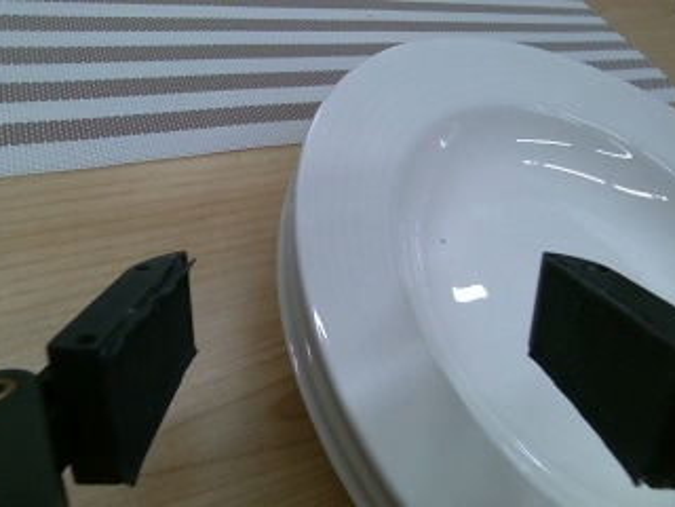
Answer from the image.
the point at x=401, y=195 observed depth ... 14 centimetres
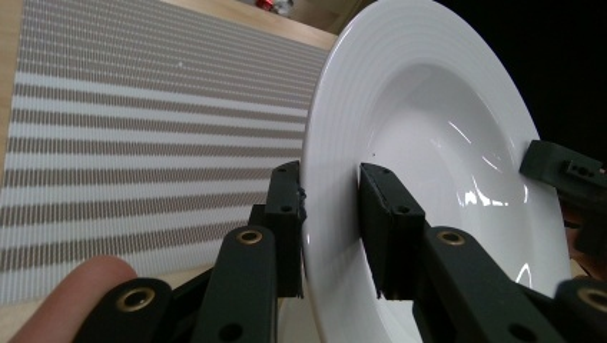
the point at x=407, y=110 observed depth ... 17 centimetres
